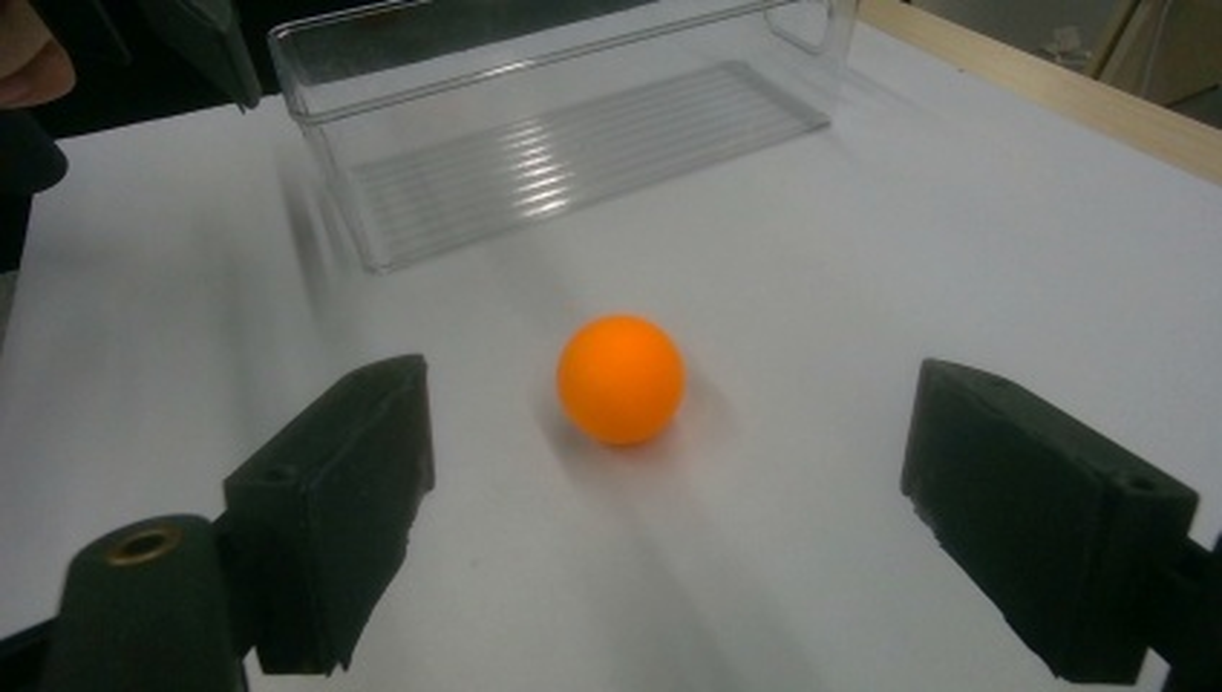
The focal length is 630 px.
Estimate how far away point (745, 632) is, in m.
0.166
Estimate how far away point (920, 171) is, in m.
0.304
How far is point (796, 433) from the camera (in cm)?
20.8
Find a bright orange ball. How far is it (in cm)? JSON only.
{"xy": [621, 361], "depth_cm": 18.3}
